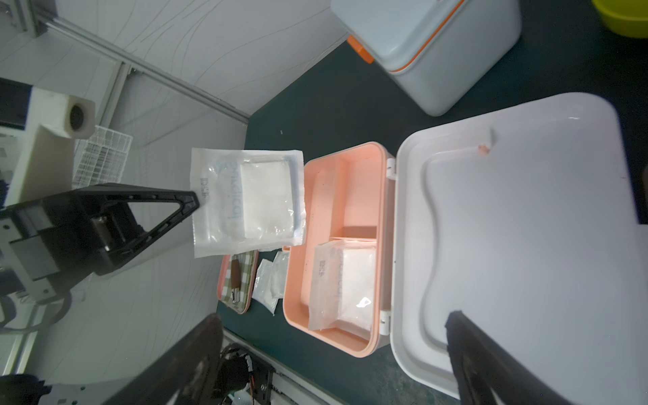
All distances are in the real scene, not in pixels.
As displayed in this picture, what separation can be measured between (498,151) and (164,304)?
2.896 feet

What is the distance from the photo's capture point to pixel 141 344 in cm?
64.7

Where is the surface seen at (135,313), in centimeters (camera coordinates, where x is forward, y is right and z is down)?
(64.1, -55.1, 30.2)

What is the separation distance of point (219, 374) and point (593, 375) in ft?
1.948

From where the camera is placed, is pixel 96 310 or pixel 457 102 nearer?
pixel 457 102

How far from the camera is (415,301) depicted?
0.221m

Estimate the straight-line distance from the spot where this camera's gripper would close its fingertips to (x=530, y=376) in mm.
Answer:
64

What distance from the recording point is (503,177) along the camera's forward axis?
201 millimetres

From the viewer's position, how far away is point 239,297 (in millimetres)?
630

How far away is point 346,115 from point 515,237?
39.8 centimetres

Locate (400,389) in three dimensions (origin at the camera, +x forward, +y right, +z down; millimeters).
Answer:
(309, 96, 243)

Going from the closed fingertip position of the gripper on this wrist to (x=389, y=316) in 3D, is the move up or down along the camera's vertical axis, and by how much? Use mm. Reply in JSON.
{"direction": "down", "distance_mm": 56}

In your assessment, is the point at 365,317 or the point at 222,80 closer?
the point at 365,317

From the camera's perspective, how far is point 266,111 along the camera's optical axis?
0.817 metres

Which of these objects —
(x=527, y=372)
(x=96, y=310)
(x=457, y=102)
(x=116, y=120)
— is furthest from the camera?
(x=116, y=120)

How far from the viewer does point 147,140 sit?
2.350 feet

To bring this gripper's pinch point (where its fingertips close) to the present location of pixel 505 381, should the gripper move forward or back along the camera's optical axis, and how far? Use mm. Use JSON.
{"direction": "back", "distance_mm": 33}

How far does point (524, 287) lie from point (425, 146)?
0.473 ft

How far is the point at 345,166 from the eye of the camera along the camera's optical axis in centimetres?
32.7

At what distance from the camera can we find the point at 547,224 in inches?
6.85

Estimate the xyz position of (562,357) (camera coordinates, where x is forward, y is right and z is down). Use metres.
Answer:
(0.154, 0.158, 0.101)

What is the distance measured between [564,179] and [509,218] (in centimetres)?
4.4

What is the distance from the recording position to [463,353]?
0.274 ft

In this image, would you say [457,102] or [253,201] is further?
[457,102]

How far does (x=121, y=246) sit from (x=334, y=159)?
0.256 meters

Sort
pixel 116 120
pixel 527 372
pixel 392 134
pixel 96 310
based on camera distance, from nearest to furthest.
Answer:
1. pixel 527 372
2. pixel 392 134
3. pixel 96 310
4. pixel 116 120

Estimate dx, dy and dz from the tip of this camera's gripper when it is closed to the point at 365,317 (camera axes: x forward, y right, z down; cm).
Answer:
(15.4, 3.8, 7.1)
